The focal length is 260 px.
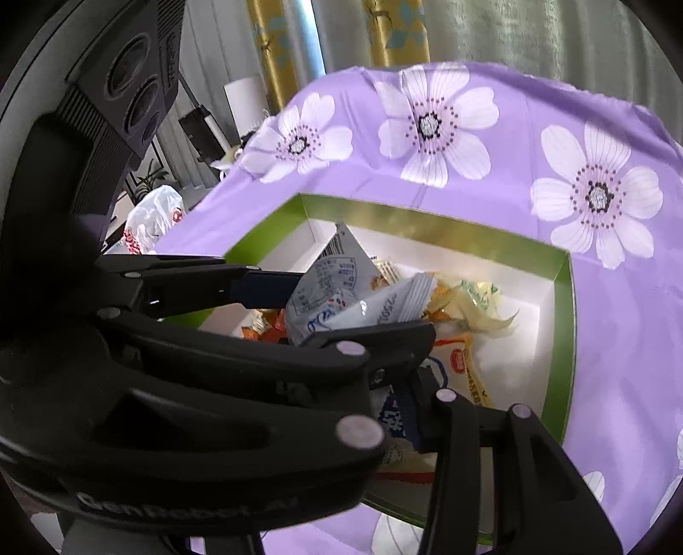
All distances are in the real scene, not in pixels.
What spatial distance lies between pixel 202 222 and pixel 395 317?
0.434m

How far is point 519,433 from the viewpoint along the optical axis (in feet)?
0.169

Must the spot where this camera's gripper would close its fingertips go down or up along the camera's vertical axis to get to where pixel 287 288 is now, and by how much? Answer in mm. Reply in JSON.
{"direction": "up", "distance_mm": 32}

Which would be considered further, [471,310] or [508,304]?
[508,304]

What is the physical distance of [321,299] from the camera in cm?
9.5

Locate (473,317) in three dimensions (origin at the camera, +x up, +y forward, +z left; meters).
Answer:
(-0.028, 0.171, -0.094)

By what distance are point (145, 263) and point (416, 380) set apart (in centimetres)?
12.2

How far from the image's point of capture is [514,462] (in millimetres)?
43

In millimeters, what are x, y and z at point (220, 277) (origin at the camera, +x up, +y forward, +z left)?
(1, 107, 54)

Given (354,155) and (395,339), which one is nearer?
(395,339)

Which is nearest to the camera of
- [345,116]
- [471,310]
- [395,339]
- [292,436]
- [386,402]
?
[292,436]

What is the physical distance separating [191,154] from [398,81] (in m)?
1.792

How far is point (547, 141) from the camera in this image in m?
0.254

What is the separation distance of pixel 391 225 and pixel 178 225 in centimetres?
41.2

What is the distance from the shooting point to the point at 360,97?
1.326 feet

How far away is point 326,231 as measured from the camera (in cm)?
28.8

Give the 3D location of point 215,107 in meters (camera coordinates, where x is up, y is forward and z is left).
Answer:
(0.966, 1.116, 0.716)

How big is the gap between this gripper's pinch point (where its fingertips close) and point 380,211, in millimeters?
143

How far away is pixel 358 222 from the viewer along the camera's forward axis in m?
0.253

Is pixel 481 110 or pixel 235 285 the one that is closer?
pixel 235 285

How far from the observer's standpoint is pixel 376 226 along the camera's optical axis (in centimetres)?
24.4

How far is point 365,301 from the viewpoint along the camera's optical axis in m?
0.084

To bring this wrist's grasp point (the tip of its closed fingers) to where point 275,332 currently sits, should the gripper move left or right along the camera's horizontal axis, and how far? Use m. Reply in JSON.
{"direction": "left", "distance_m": 0.048}

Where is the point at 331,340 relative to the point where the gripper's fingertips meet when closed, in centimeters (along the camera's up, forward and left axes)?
(2.1, -6.4, 0.4)

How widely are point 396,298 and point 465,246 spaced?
0.151 meters

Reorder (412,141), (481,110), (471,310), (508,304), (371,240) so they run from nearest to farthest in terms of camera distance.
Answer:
(471,310) → (508,304) → (371,240) → (481,110) → (412,141)

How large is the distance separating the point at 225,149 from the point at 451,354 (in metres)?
1.363
